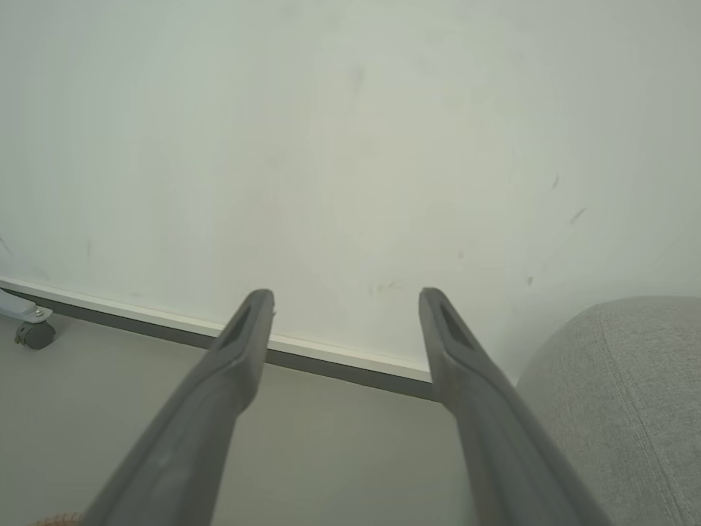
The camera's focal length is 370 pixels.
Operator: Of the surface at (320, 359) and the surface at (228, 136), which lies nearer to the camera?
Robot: The surface at (228, 136).
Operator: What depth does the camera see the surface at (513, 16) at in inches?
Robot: About 14.2 inches.
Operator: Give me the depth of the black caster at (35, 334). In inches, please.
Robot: About 28.0 inches.
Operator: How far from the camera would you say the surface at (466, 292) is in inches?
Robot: About 19.5 inches.
